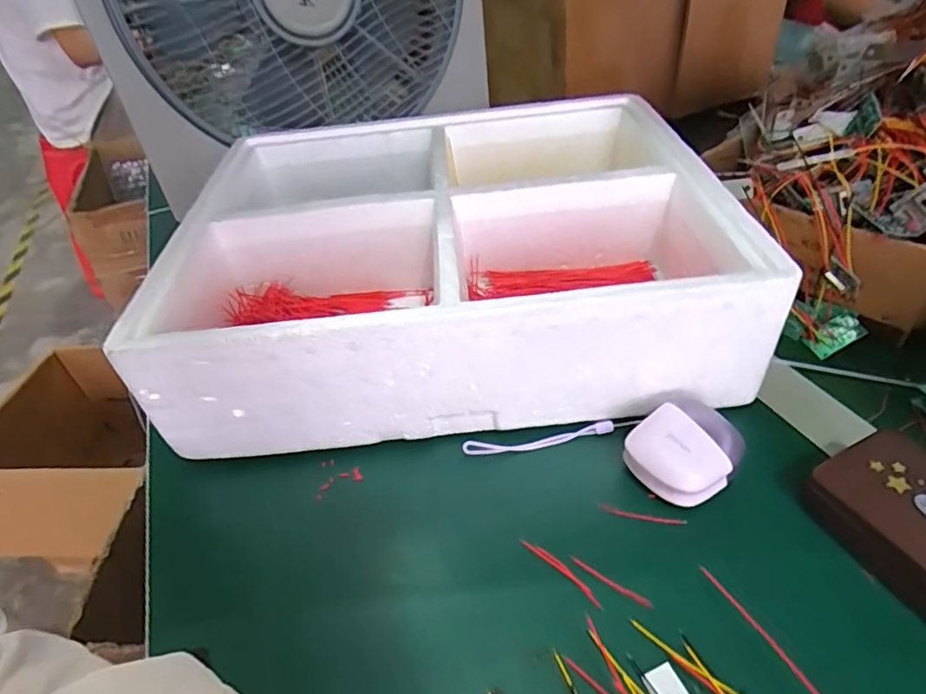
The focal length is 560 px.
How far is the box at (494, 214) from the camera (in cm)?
44.3
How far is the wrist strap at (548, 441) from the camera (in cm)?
37.0
